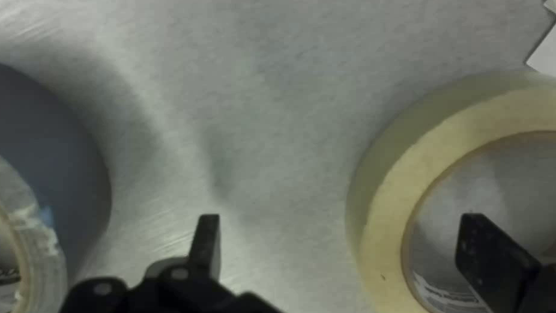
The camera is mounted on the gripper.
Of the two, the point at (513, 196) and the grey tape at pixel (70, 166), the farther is the point at (513, 196).
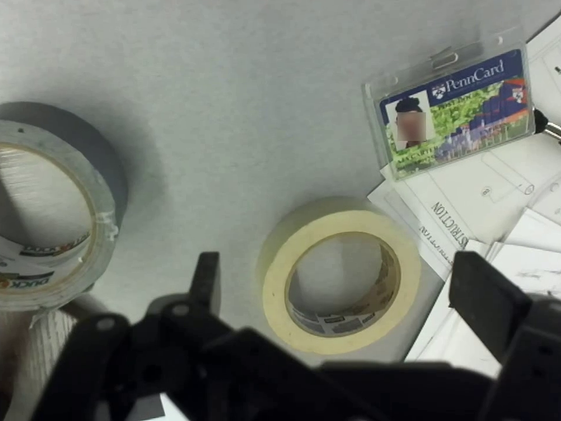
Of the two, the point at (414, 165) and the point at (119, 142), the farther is the point at (414, 165).
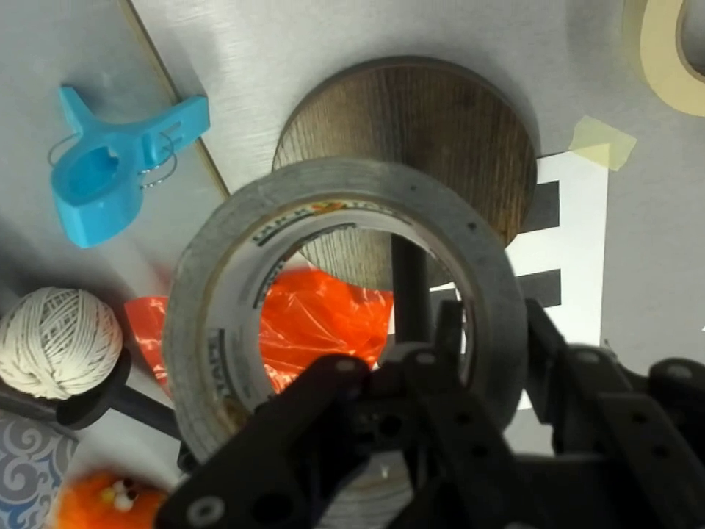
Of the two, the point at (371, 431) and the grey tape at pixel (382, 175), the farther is the grey tape at pixel (382, 175).
